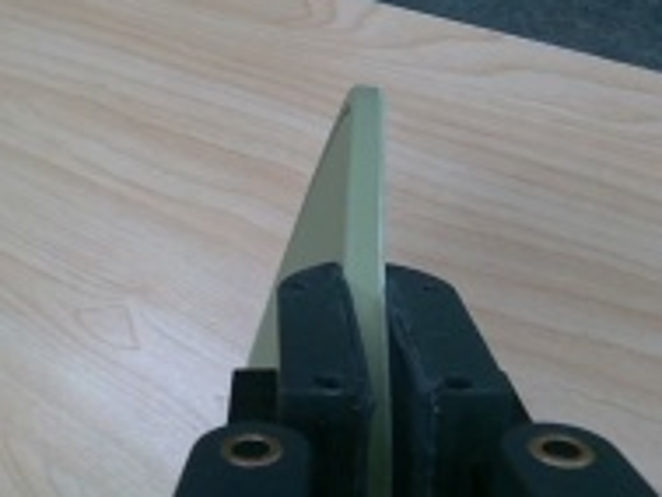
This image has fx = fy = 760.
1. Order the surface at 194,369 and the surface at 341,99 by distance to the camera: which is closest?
The surface at 194,369
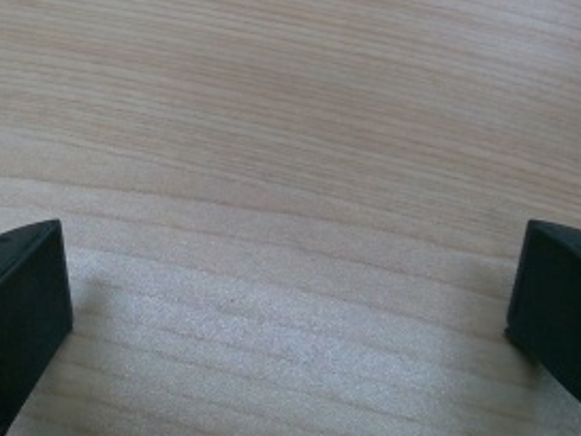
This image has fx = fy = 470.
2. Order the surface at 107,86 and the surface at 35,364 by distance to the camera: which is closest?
The surface at 35,364
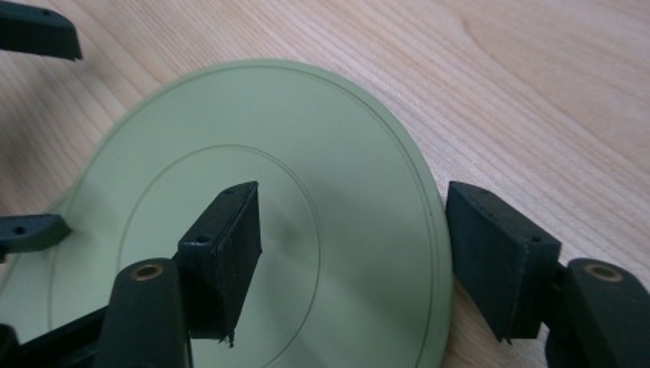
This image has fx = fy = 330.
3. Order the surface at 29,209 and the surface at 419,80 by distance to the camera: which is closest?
The surface at 419,80
